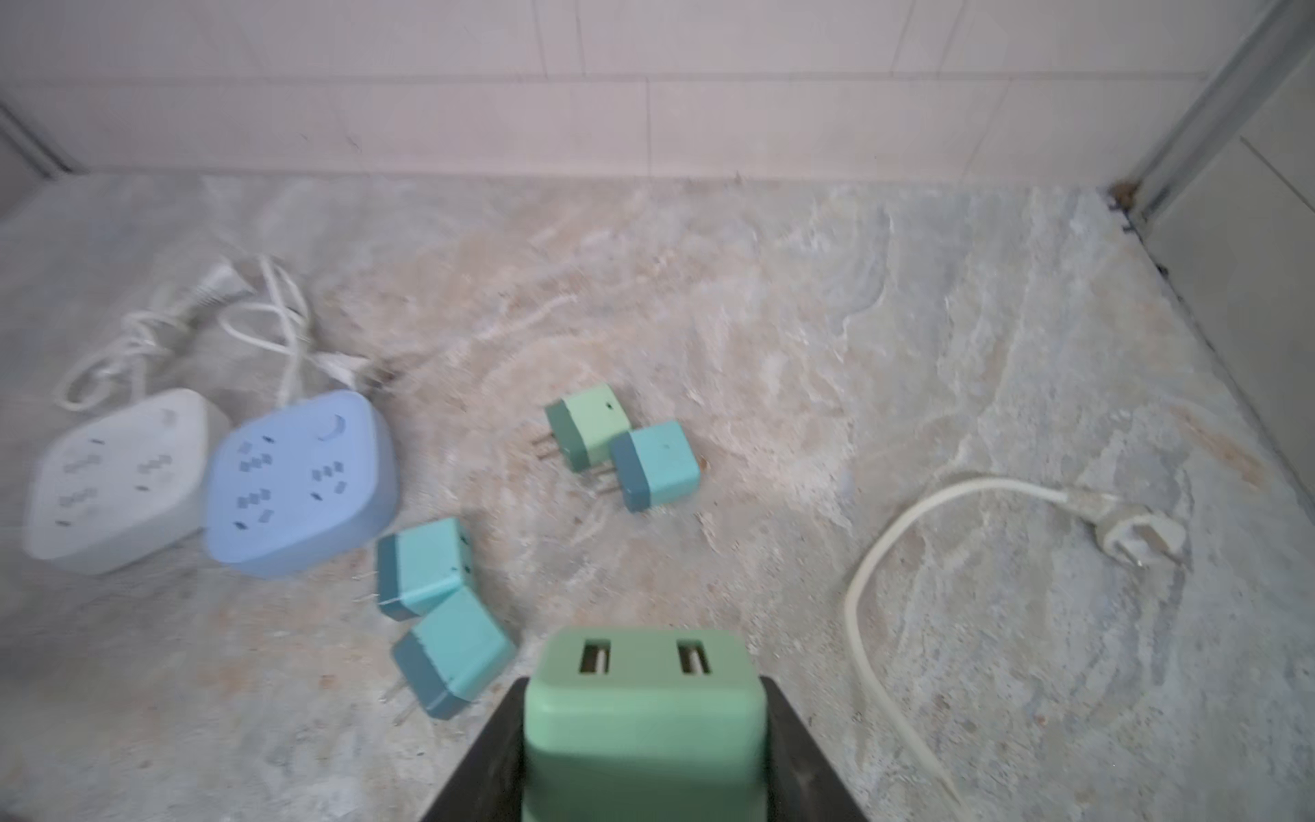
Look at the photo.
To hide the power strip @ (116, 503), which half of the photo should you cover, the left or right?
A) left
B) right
A
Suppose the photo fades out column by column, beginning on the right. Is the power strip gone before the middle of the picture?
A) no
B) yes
A
